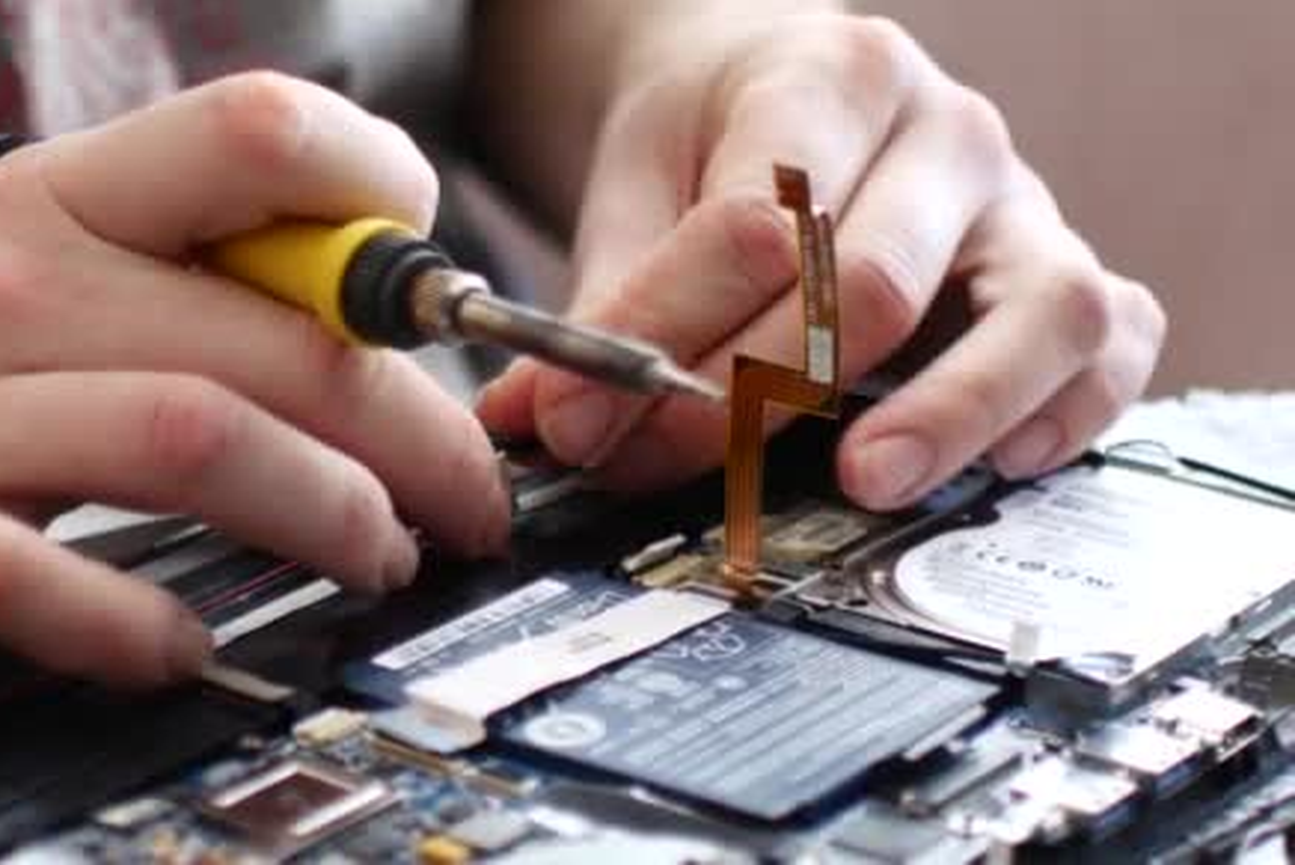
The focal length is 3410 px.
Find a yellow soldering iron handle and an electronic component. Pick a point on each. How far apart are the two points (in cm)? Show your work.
Yellow soldering iron handle: pixel (301, 263), depth: about 49.1 cm
Electronic component: pixel (749, 717), depth: about 45.5 cm
Offset across the image: about 8.7 cm
Depth offset = 49.1 - 45.5 = 3.6 cm
Straight-line distance = sqrt(offset across the image^2 + depth offset^2) = sqrt(8.7^2 + 3.6^2) = 9.4 cm
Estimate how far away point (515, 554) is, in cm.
51.7
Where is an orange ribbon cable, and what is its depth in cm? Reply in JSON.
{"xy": [779, 384], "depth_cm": 51.8}
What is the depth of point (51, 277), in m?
0.503
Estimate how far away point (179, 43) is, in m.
0.755
